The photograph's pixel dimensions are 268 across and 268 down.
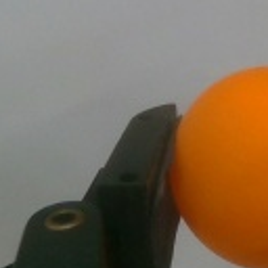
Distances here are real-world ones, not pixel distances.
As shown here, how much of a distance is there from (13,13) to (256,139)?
8.76 inches

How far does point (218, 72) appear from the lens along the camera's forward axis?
0.246 m

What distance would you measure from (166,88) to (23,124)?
71 millimetres

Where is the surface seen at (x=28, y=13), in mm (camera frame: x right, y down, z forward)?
(-56, -66, 258)

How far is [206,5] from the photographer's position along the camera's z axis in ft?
0.894

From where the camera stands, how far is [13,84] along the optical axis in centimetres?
23.4

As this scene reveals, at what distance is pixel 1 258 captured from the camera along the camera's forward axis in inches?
7.50

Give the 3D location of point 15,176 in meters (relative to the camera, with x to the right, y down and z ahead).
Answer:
(-0.049, 0.018, 0.209)

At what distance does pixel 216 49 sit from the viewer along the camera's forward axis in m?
0.255

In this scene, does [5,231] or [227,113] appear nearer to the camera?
[227,113]

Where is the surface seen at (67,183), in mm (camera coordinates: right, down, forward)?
(-27, 21, 208)

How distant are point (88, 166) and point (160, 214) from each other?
0.135 m

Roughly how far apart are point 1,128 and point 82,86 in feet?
0.140

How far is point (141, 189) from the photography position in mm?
72

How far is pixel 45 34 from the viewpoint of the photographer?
25.2 cm

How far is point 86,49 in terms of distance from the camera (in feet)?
0.815

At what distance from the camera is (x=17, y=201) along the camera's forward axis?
20.3 centimetres

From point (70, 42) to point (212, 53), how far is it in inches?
3.06

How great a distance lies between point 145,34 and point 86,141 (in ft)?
0.247
